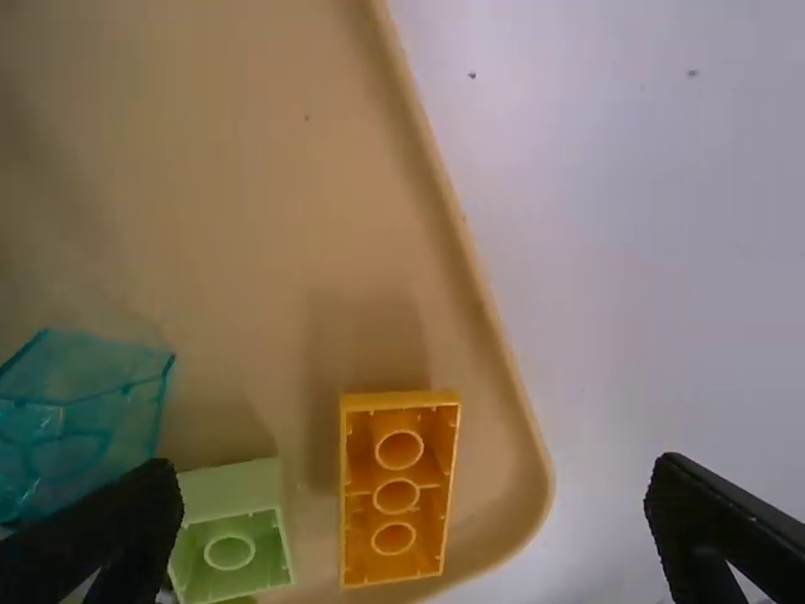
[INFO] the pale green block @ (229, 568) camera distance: 13.3 cm
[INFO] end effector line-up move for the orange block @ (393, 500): left 0.6 cm and down 3.7 cm
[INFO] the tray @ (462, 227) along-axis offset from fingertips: 5.9 cm
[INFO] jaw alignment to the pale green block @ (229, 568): left 5.1 cm and down 5.0 cm
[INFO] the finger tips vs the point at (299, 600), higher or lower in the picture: higher
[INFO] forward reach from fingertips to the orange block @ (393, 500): 3.0 cm
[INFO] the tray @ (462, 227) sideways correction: right 1.3 cm
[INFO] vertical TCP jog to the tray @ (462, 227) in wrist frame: up 3.4 cm
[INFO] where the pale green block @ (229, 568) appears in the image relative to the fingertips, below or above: below
